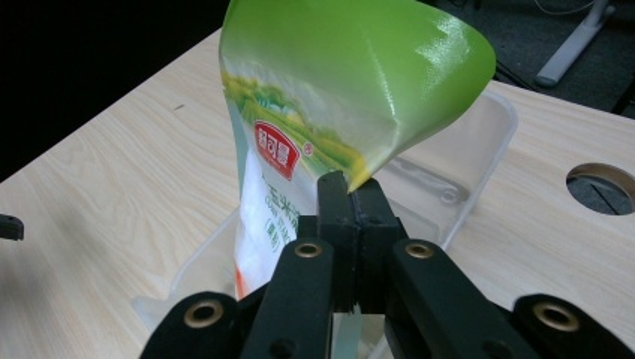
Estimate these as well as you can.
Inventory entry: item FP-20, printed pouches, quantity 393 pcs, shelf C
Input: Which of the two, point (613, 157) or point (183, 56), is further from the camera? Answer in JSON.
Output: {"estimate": "point (183, 56)"}
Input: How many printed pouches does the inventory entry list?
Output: 393 pcs
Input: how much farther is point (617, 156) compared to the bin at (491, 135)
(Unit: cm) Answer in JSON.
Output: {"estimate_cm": 4.5}
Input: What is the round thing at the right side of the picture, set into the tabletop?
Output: It is a cable hole in the table.
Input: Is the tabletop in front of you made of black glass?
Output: No, it's light wood-grain.
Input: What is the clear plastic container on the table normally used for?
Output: It is normally used for holding or storing things.
